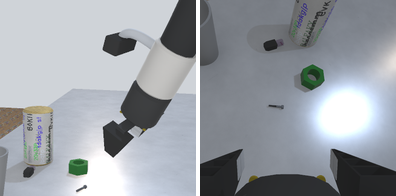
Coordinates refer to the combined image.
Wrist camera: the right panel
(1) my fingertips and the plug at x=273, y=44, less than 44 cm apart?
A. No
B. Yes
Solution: B
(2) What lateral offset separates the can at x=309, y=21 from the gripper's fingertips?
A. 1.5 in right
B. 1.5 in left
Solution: A
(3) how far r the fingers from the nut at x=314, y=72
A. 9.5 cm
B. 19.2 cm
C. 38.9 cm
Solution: B
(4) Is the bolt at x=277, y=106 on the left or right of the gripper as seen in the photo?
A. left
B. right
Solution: A
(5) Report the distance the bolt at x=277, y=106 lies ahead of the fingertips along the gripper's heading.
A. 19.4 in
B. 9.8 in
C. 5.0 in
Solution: C
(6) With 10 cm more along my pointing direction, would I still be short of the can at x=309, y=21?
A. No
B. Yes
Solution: B
